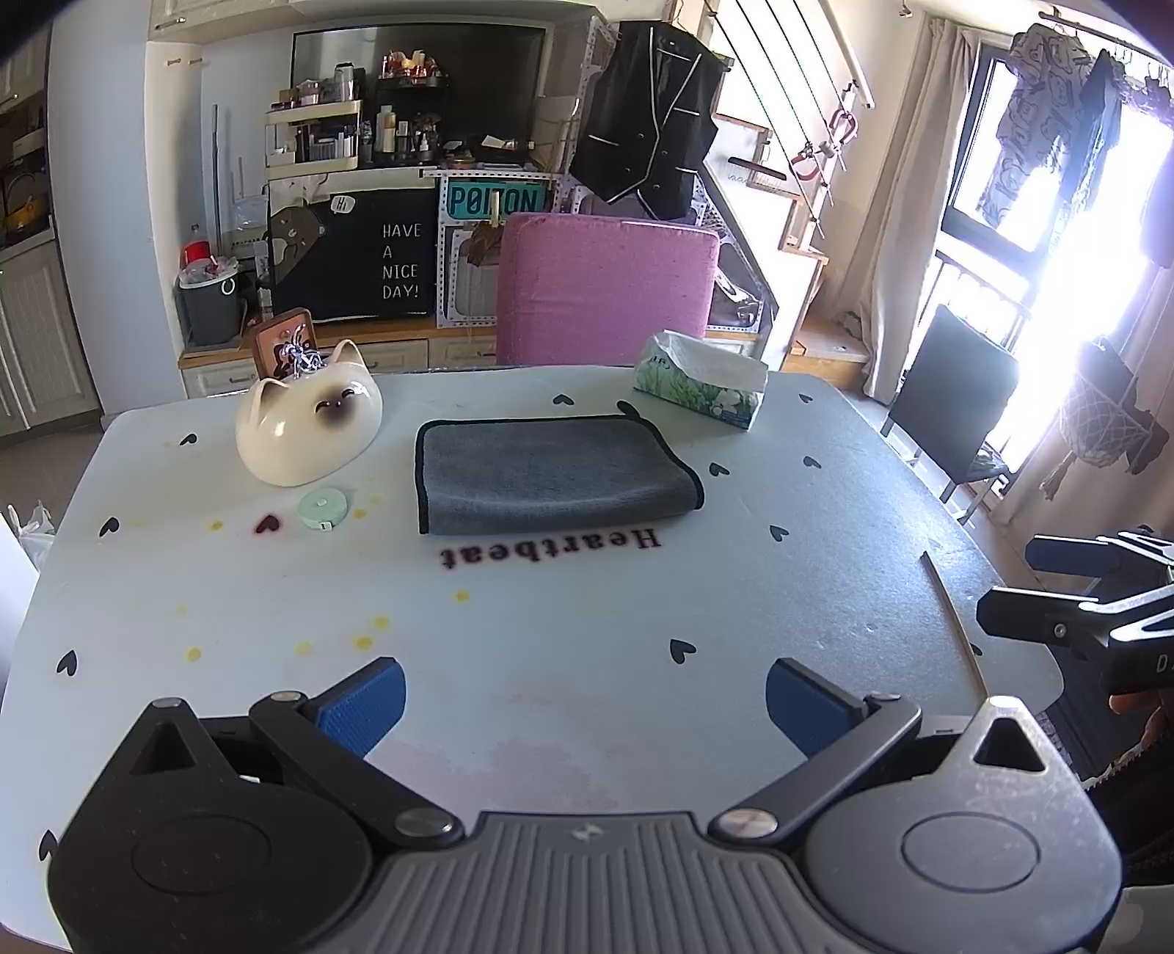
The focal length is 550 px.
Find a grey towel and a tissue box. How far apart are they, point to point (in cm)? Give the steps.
Grey towel: pixel (532, 475), depth ~ 58.4 cm
Tissue box: pixel (715, 382), depth ~ 69.0 cm
Difference across the image ~ 26.7 cm
Depth difference = 69.0 - 58.4 = 10.6 cm
Total distance = sqrt(difference across the image**2 + depth difference**2) = sqrt(26.7**2 + 10.6**2) = 28.7 cm
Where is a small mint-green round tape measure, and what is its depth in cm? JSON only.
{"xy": [323, 508], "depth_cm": 50.1}
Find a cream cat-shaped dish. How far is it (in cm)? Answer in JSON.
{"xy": [299, 428], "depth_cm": 49.6}
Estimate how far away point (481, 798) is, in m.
0.350
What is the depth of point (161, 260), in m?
1.275
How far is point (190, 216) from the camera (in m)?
1.409
